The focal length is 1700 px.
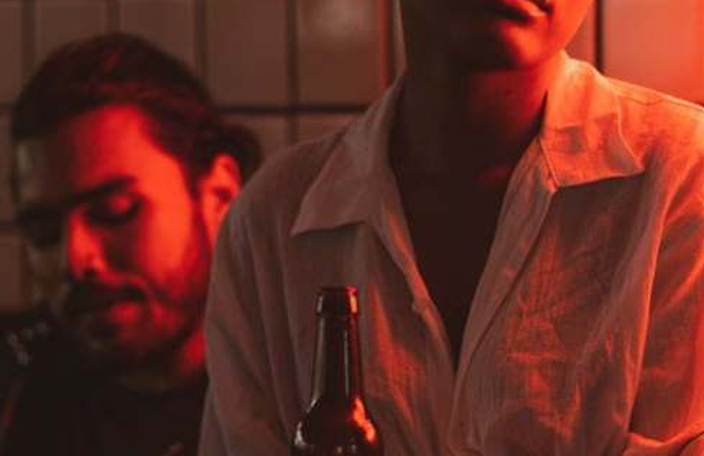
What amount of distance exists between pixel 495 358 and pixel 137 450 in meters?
0.82

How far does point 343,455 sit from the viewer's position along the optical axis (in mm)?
1758

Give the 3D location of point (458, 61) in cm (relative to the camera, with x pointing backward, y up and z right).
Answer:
(-202, 20, 13)

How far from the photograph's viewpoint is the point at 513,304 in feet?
6.42

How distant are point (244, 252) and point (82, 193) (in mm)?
473

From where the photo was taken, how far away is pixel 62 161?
2.57 m

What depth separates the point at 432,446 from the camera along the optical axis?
1994 mm

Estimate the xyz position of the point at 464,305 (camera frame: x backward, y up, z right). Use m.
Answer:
(-2.02, -0.09, 0.13)

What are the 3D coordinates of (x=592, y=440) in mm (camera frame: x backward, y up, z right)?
(-1916, -239, 269)

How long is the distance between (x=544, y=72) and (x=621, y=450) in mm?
465

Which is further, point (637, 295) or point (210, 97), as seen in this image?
point (210, 97)

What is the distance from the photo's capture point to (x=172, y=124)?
2634 millimetres

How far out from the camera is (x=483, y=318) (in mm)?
1957

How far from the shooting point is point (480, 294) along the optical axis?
197 centimetres

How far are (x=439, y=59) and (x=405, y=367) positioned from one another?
372mm

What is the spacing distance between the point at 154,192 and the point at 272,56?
13.5 inches

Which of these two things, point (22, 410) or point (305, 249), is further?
point (22, 410)

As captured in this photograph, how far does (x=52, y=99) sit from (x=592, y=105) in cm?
94

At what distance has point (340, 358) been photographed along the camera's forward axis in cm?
174

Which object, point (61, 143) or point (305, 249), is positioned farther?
point (61, 143)

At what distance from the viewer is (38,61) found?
298 cm
